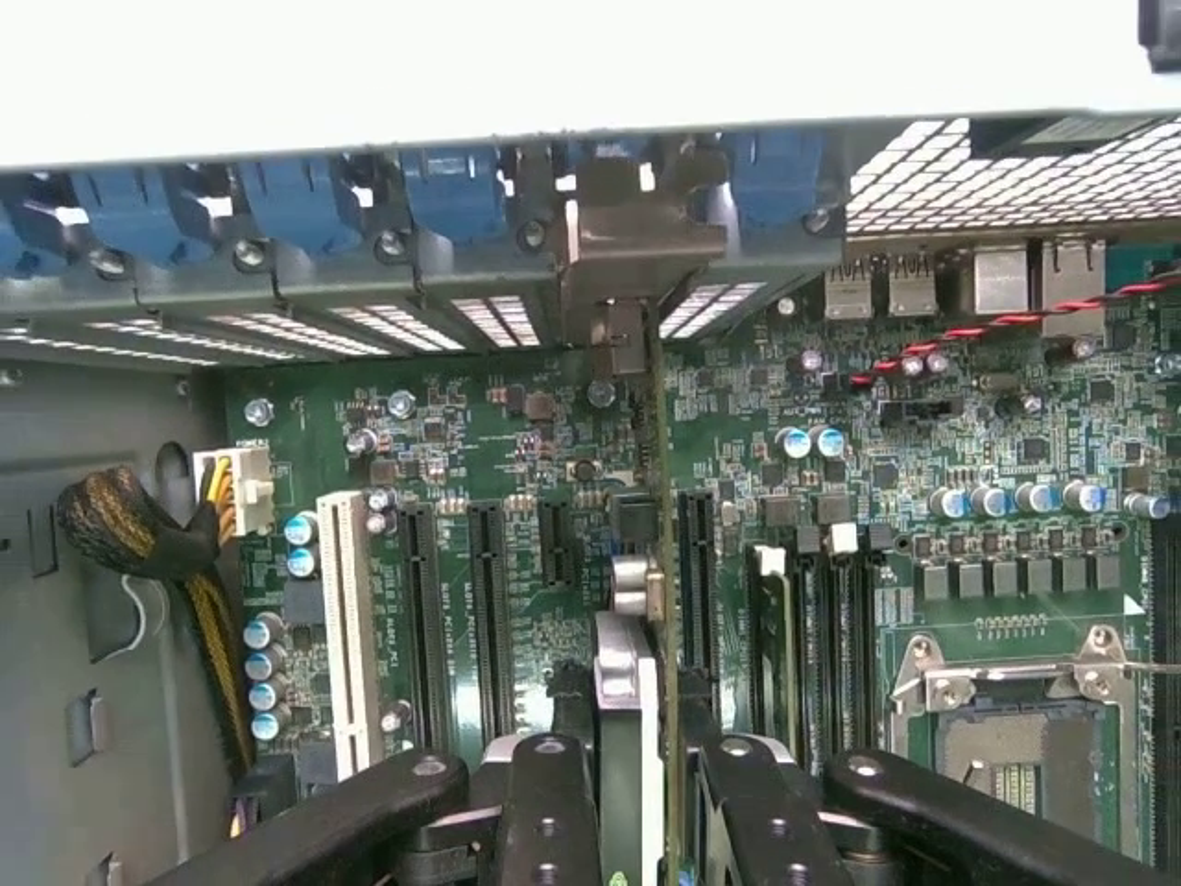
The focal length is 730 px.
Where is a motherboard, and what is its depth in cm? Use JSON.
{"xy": [942, 525], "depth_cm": 21.7}
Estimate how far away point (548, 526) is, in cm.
21.0
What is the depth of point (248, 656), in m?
0.211
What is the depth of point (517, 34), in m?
0.062
